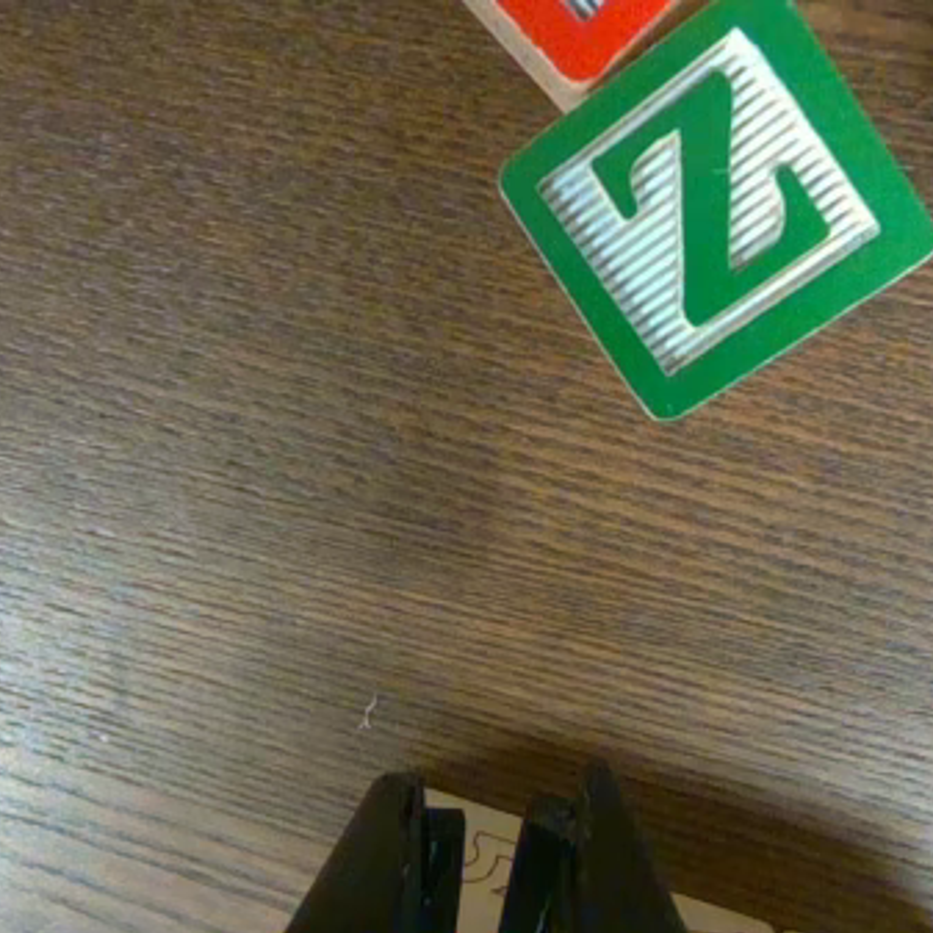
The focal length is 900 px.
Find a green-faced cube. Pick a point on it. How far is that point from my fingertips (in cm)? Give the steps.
Where the fingertips would meet: pixel (433, 826), depth ~ 9.5 cm
Green-faced cube: pixel (710, 195), depth ~ 8.3 cm
Forward = object depth - fingertip depth = 8.3 - 9.5 = -1.2 cm
Right of the fingertips ~ 2.6 cm
Down from the fingertips ~ -6.3 cm
Total distance = sqrt(forward**2 + right**2 + down**2) = sqrt((-1.2)**2 + 2.6**2 + (-6.3)**2) = 6.9 cm
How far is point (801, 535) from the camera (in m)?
0.116
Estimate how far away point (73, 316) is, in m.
0.136
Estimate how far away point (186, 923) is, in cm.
15.2
